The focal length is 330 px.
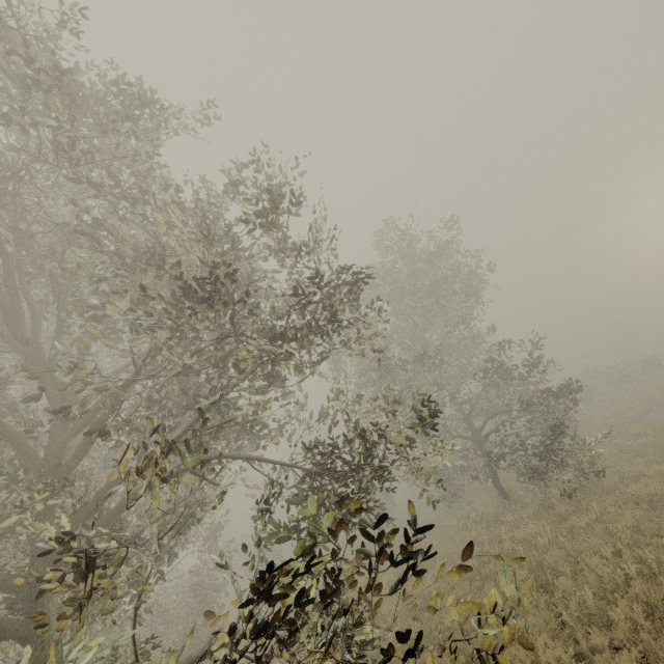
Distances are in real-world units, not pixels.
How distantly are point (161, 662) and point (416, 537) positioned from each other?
23.3 feet

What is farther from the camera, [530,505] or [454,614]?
[530,505]

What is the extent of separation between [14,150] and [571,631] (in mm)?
14218

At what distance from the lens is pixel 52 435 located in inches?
240

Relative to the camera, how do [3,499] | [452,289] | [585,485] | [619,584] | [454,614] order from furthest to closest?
[452,289] > [585,485] > [619,584] > [3,499] > [454,614]

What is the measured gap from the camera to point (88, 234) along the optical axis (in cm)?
579

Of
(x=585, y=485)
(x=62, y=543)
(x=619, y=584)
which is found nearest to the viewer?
(x=62, y=543)

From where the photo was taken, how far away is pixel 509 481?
1966 cm

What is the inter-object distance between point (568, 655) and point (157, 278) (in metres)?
10.5

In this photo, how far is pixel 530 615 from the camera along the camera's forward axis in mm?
8039

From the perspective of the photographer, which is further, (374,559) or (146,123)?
(374,559)

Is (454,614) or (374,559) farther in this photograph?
(374,559)

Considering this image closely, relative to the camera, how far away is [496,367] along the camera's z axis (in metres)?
15.3

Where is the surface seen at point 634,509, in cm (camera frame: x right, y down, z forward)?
(1020, 600, 1120)

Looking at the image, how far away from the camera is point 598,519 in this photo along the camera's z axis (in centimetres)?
1048

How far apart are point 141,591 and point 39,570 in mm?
3320

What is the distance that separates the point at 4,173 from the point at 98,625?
881cm

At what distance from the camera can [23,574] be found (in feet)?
17.3

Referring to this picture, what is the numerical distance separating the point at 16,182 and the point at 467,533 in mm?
19184

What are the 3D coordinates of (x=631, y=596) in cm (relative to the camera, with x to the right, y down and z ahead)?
(673, 593, 746)

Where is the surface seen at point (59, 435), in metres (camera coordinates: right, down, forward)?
(-5.07, 1.92, 6.18)

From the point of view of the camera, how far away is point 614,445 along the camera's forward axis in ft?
58.3

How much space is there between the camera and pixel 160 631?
581 inches
